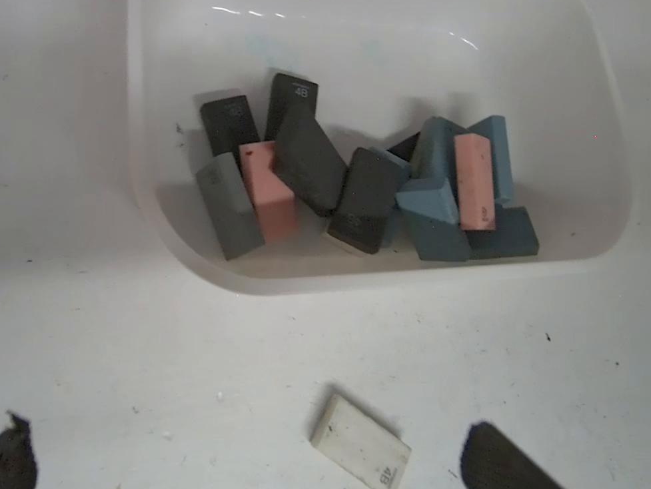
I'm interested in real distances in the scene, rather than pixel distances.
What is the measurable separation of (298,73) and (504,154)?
119mm

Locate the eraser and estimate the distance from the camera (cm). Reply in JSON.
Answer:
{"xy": [361, 453], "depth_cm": 23.0}

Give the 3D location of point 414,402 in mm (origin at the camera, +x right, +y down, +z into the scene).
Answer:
(43, 75, 258)

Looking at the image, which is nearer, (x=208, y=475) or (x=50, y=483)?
(x=50, y=483)

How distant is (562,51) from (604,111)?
4.0cm

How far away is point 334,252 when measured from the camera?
245mm

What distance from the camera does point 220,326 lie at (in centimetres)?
21.8

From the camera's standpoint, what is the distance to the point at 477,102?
303mm

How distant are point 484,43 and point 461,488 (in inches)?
9.53

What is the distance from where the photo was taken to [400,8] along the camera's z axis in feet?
0.881

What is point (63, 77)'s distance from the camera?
0.649 ft

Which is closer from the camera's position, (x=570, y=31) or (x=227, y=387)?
(x=227, y=387)

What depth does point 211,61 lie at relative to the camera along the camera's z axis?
9.02 inches

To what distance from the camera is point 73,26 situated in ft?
0.664

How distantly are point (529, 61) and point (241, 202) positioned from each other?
200 mm

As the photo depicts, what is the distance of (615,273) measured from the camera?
13.12 inches

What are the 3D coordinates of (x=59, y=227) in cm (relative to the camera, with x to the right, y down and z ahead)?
(-12.4, -0.7, 19.0)

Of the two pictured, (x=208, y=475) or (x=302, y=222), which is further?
(x=302, y=222)
